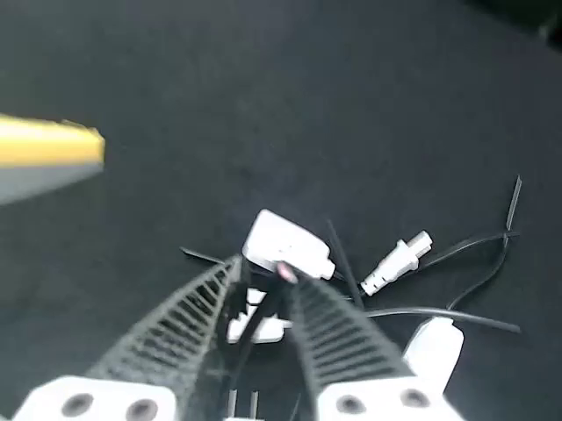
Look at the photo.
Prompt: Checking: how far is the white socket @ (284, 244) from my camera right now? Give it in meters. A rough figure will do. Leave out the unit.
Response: 0.25

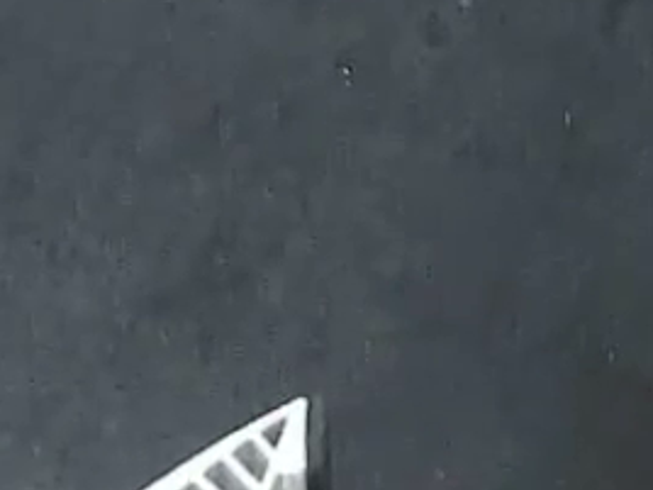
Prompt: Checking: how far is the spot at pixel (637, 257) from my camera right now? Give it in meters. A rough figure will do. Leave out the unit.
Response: 0.22

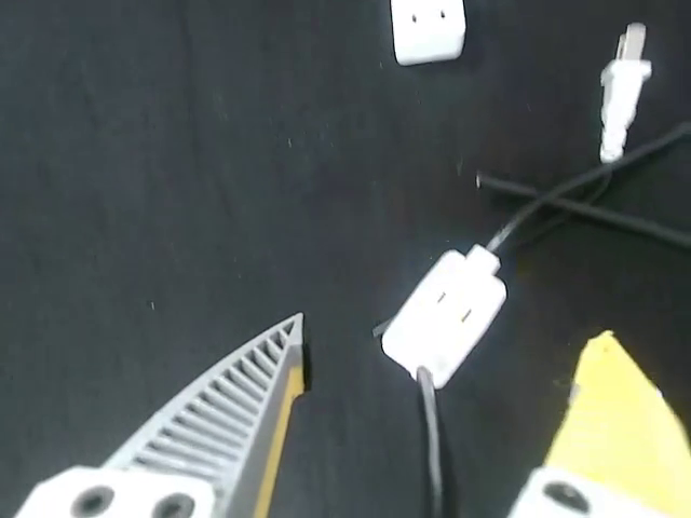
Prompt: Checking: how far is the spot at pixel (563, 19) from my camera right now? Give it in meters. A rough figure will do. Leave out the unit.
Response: 0.22

